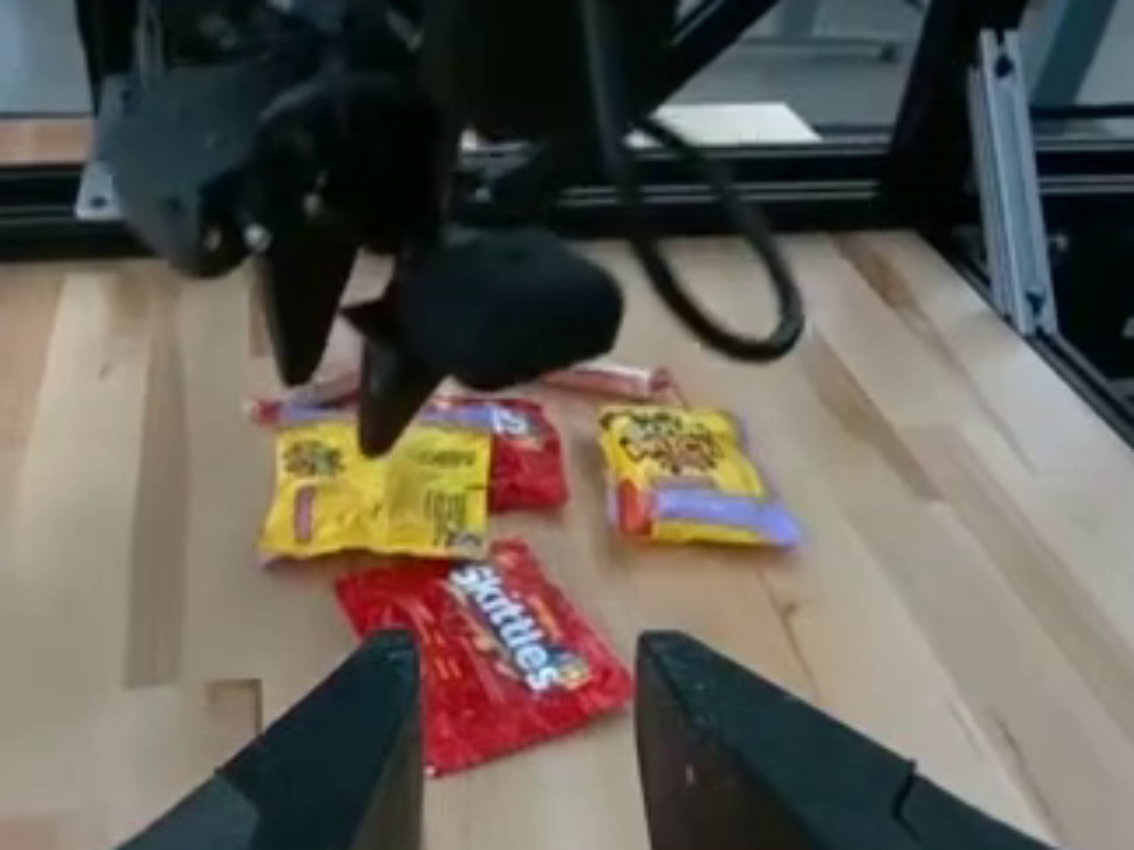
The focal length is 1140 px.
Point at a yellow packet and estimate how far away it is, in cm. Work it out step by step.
Location: (400, 505)
Edges: (279, 484), (485, 487)
Size in pixels = √((485 - 279)² + (487 - 484)²) = 206 px
Actual size ≈ 7.5 cm
Distance from the camera = focal length · actual size / size in pixels = 1140 · 7.5 / 206 = 41.5 cm
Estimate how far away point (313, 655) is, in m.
0.367
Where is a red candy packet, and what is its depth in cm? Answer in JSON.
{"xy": [526, 676], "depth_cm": 35.7}
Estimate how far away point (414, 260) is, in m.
0.323
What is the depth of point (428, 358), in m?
0.317
